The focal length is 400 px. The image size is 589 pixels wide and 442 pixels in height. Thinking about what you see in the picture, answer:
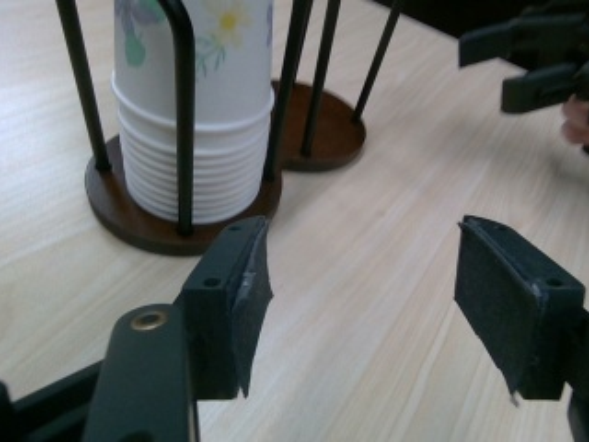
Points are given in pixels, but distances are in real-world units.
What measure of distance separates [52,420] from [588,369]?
0.09 meters

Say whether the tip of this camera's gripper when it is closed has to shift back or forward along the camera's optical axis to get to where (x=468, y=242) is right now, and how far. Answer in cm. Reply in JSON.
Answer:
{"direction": "back", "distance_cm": 1.9}

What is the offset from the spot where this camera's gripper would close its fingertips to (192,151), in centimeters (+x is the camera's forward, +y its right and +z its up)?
(5.2, -5.9, 3.5)

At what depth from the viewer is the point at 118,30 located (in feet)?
0.52

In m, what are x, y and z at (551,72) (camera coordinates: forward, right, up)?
(0.221, 0.150, 0.087)

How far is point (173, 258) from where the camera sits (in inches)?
8.10

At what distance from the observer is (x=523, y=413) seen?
0.18 m

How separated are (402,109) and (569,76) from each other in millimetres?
152

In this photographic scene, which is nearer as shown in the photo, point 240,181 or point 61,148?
point 240,181

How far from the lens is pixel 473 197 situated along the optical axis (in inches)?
11.20

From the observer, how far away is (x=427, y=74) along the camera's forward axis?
426mm

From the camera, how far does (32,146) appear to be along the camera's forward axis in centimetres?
24.4

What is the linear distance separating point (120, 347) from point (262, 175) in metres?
0.18

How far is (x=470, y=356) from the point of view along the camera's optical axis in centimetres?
19.4

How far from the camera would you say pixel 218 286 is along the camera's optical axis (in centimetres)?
7.2

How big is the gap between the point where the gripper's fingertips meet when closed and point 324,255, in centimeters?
11.2

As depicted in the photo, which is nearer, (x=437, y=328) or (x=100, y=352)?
(x=100, y=352)

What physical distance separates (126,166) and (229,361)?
0.523ft

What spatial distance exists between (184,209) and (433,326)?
13.7cm

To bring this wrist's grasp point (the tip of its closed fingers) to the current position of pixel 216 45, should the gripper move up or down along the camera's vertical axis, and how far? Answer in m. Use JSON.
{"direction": "up", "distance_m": 0.073}

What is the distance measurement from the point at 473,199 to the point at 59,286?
0.850 ft

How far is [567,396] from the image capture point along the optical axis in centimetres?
18.6

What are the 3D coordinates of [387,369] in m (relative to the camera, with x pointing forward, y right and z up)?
(0.183, 0.043, -0.069)

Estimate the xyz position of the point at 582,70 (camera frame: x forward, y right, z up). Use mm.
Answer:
(215, 165, 86)

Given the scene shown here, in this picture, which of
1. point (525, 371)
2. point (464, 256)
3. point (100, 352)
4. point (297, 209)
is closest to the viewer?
point (525, 371)

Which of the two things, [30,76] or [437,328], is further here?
[30,76]

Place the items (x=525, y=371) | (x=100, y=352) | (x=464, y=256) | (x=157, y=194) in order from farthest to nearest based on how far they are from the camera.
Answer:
1. (x=157, y=194)
2. (x=100, y=352)
3. (x=464, y=256)
4. (x=525, y=371)
